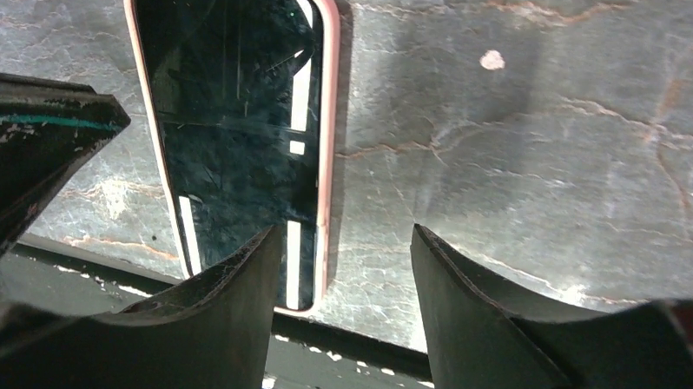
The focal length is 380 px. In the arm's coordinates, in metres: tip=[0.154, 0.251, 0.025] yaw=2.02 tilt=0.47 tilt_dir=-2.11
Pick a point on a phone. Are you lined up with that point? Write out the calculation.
Phone: pixel (236, 42)
Spot straight below the gripper: (356, 212)
Offset right in the picture ≈ -0.040 m
Offset up in the picture ≈ 0.071 m
Picture right, in the arm's axes = (cos(yaw), sin(yaw)) = (cos(2.02), sin(2.02)) = (-0.434, 0.901)
Picture up, in the arm's axes = (-sin(yaw), cos(yaw)) = (-0.901, -0.434)
Move = offset right × picture right + offset up × picture up = -0.040 × (-0.434, 0.901) + 0.071 × (-0.901, -0.434) = (-0.047, -0.067) m
Target = tip + move = (0.154, 0.251) + (-0.047, -0.067) = (0.107, 0.184) m
Length of the move = √((-0.047)² + (-0.067)²) = 0.082 m
Lined up (within 0.02 m)? 0.082 ≥ 0.02, so no
